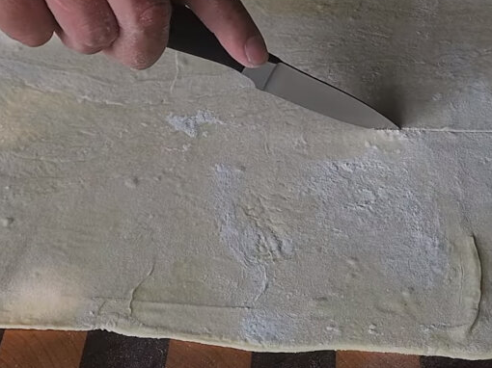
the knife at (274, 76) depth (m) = 0.497
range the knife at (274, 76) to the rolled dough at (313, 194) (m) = 0.067
